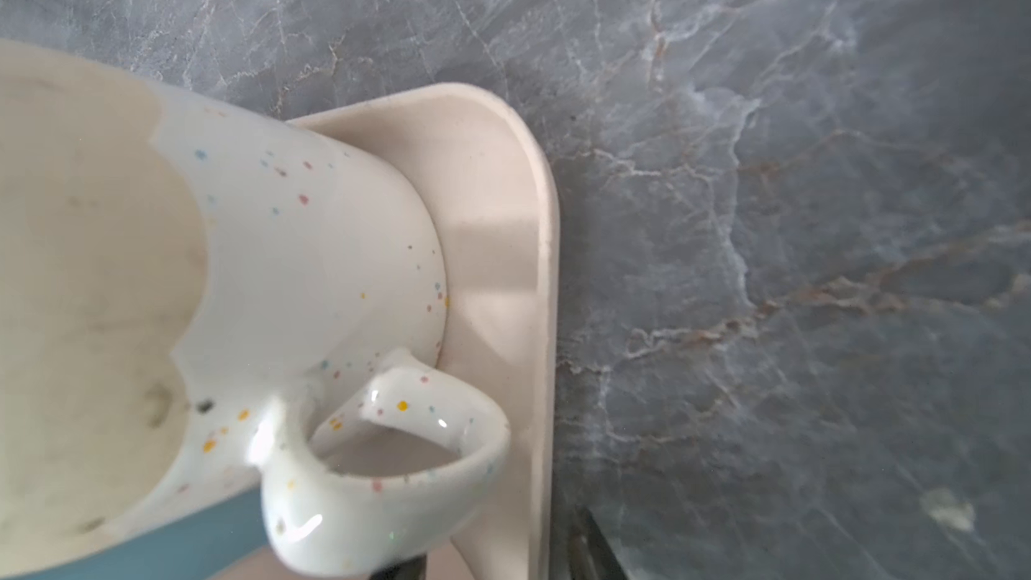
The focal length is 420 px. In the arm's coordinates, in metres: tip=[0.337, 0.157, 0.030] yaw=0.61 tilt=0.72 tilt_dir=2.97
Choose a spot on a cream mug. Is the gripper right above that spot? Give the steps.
Cream mug: at (169, 290)
Going straight down, the gripper lands at: (525, 505)
Offset right in the image ≈ -0.021 m
Offset up in the image ≈ 0.051 m
Image right, in the arm's axes = (cos(yaw), sin(yaw)) = (cos(0.61), sin(0.61)) = (0.820, 0.573)
Image up, in the arm's axes = (-sin(yaw), cos(yaw)) = (-0.573, 0.820)
Move = offset right * image right + offset up * image up = -0.021 * (0.820, 0.573) + 0.051 * (-0.573, 0.820) = (-0.046, 0.030) m
New position = tip + move = (0.337, 0.157) + (-0.046, 0.030) = (0.291, 0.187) m
Distance to move = sqrt((-0.046)^2 + 0.030^2) = 0.055 m
Lined up (within 0.02 m)? 0.055 >= 0.02, so no
